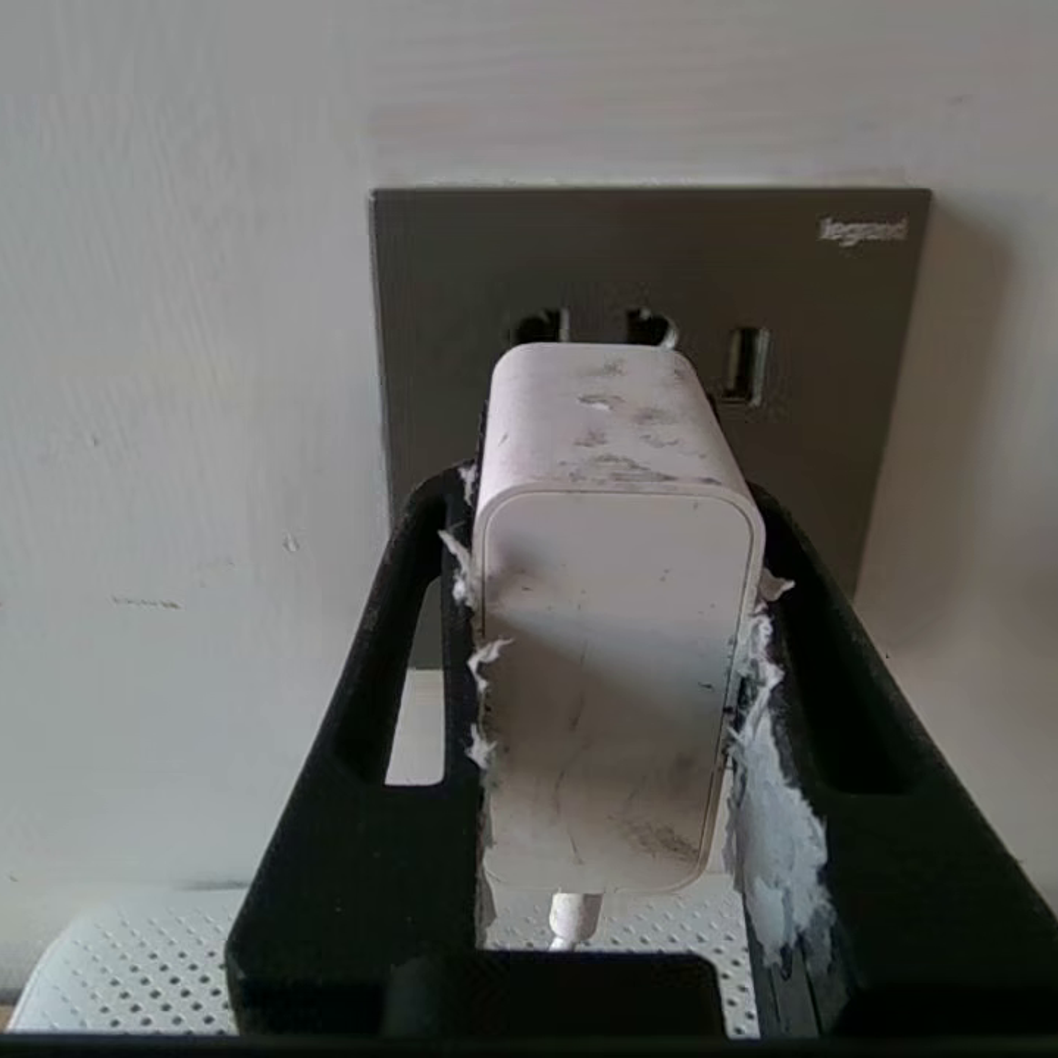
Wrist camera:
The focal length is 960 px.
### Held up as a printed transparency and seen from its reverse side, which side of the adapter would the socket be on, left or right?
left

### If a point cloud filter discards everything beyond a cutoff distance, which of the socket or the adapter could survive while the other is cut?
the adapter

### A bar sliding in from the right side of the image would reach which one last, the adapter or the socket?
the adapter

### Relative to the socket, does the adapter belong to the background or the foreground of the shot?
the foreground

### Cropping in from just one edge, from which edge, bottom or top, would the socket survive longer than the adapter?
bottom

